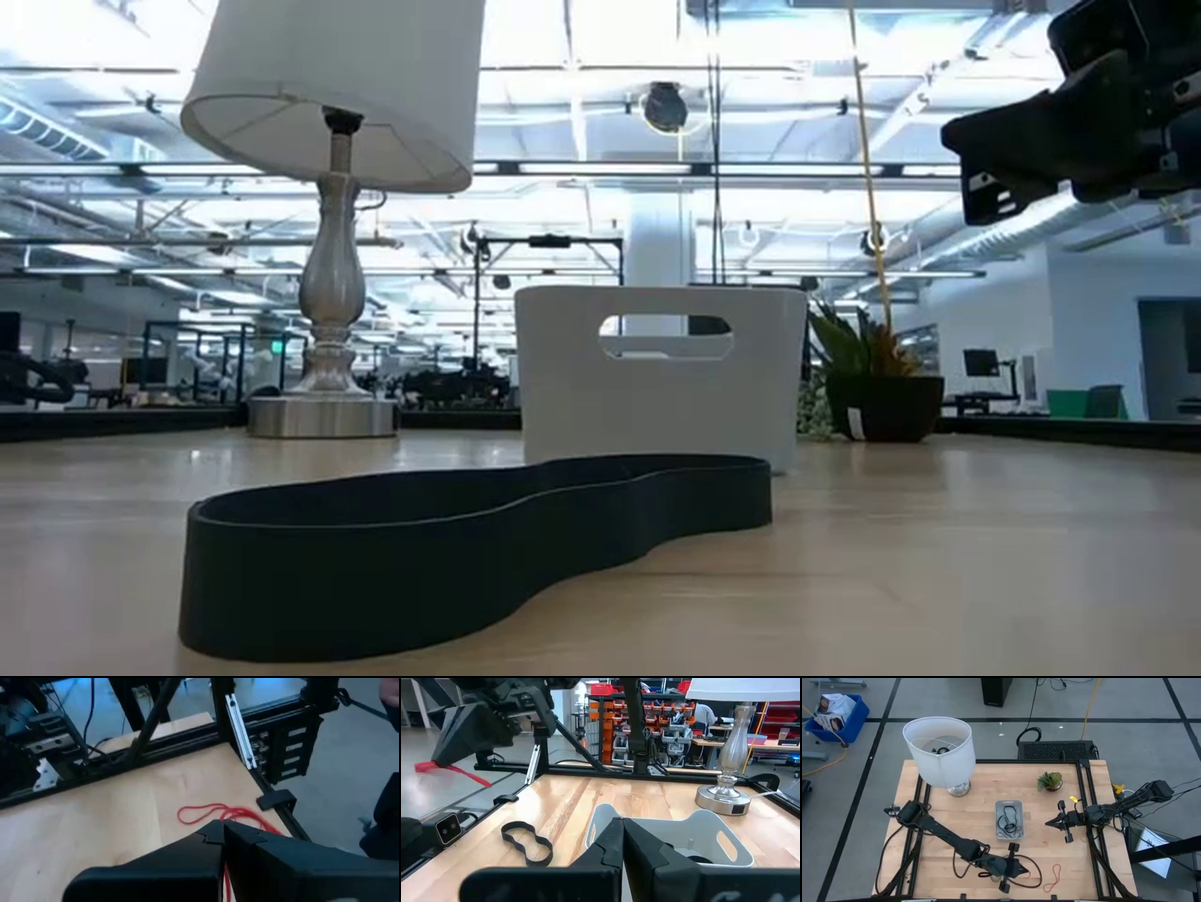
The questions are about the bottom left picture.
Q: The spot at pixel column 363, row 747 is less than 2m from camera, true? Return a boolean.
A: true
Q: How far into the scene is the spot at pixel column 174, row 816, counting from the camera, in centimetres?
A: The camera is 33.8cm from the spot at pixel column 174, row 816.
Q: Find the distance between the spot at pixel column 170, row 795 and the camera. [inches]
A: 14.7in or so.
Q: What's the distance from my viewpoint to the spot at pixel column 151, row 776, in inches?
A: The depth is 16.6in.
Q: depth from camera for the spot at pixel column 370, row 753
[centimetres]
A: The depth is 131.0cm.
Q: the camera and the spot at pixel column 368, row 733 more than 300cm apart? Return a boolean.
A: false
